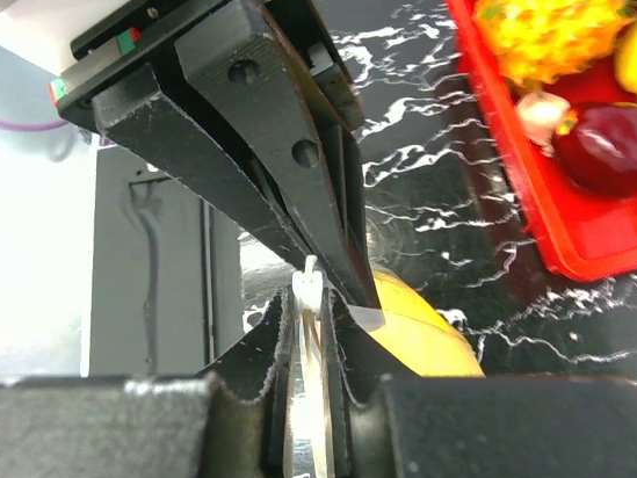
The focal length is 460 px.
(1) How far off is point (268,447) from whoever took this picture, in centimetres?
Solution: About 6.5 cm.
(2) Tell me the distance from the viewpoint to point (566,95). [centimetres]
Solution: About 42.7 cm.
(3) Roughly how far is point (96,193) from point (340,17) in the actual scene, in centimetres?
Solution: About 33.4 cm.
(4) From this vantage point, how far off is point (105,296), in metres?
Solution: About 0.459 m.
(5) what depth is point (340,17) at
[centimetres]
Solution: About 51.0 cm.
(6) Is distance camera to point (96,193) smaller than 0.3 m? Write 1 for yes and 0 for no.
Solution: 0
